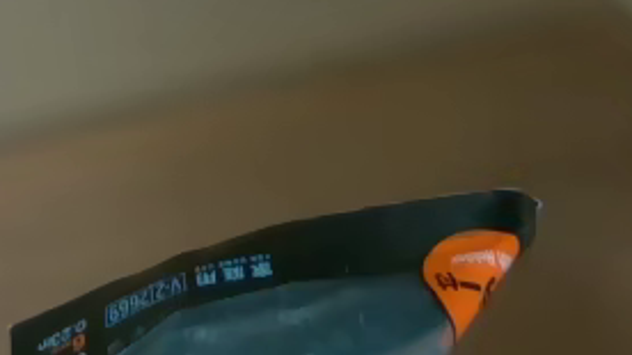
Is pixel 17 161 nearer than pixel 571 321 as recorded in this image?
Yes

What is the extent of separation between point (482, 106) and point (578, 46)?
9.6cm

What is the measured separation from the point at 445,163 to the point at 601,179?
0.094 meters

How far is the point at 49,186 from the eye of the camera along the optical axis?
0.305 meters

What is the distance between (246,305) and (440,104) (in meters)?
0.326

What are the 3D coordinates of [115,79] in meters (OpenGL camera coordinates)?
(-0.084, 0.041, -0.312)

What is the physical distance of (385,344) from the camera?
0.255 feet

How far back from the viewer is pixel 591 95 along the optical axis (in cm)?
44.1

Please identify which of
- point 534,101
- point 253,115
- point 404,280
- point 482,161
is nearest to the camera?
point 404,280

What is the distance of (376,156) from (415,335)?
0.291 m

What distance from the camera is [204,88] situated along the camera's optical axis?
0.349 metres

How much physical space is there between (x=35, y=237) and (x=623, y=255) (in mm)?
284

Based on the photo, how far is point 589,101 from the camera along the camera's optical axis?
1.436ft

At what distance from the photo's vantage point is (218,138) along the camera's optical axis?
0.344 meters

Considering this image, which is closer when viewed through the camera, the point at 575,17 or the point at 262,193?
the point at 262,193

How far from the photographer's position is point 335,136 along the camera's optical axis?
1.199ft

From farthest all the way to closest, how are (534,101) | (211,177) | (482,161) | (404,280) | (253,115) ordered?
(534,101) → (482,161) → (253,115) → (211,177) → (404,280)

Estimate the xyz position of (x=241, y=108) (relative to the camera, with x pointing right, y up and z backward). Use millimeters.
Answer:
(-36, 33, -358)

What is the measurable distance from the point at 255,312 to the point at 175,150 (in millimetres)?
256

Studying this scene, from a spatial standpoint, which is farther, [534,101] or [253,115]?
[534,101]

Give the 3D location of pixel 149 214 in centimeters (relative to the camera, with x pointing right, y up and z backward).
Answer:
(-7.0, -1.6, -31.2)

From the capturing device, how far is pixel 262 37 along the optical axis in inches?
13.21

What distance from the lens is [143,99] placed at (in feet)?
1.098
